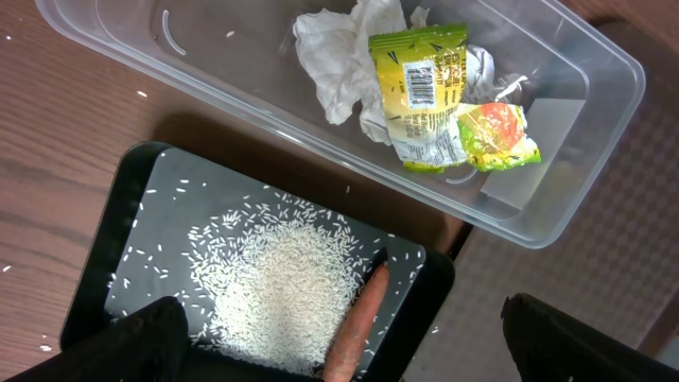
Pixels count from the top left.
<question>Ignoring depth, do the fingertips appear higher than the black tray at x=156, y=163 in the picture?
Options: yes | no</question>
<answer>no</answer>
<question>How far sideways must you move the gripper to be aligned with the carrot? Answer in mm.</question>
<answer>5 millimetres to the right</answer>
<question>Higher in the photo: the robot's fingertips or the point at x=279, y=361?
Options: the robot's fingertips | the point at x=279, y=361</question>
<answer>the robot's fingertips</answer>
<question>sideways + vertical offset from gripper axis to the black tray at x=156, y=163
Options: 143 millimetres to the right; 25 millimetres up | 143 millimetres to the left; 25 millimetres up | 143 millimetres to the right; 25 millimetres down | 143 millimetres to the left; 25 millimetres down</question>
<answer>143 millimetres to the left; 25 millimetres down</answer>
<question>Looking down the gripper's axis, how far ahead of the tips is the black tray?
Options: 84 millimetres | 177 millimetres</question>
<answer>177 millimetres</answer>
